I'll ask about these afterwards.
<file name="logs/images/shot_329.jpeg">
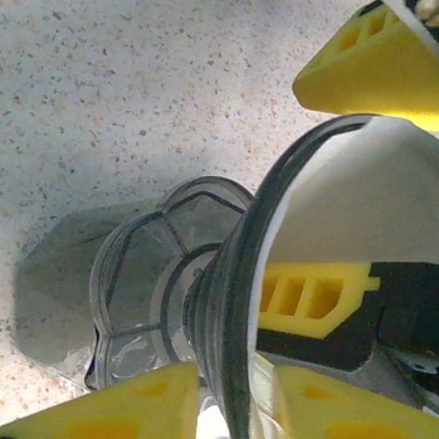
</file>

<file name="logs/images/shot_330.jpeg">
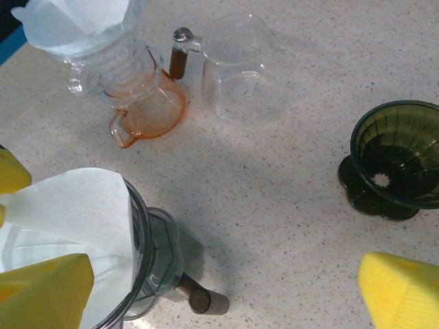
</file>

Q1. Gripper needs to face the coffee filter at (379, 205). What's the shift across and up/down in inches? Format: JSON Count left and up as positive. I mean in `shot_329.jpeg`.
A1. {"left_in": -1.6, "up_in": 0.4}

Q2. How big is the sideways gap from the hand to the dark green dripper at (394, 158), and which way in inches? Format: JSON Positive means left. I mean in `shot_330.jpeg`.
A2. {"left_in": -7.4}

